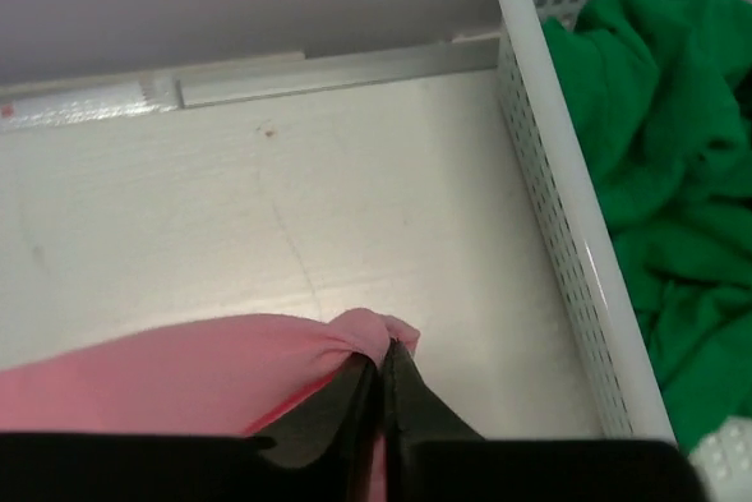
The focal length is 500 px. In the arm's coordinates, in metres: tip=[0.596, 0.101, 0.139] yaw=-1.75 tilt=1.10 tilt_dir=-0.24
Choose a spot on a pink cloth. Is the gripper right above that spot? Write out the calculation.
Pink cloth: pixel (183, 392)
Going straight down, the gripper lands at: (363, 375)
Offset right in the image ≈ -0.070 m
Offset up in the image ≈ -0.012 m
Image right, in the arm's axes = (cos(yaw), sin(yaw)) = (cos(-1.75), sin(-1.75)) = (-0.178, -0.984)
Image up, in the arm's axes = (-sin(yaw), cos(yaw)) = (0.984, -0.178)
Move = offset right × image right + offset up × image up = -0.070 × (-0.178, -0.984) + (-0.012) × (0.984, -0.178) = (0.001, 0.071) m
Target = tip + move = (0.596, 0.101) + (0.001, 0.071) = (0.597, 0.172) m
Length of the move = √(0.001² + 0.071²) = 0.071 m
Lined up (within 0.02 m)? 0.071 ≥ 0.02, so no
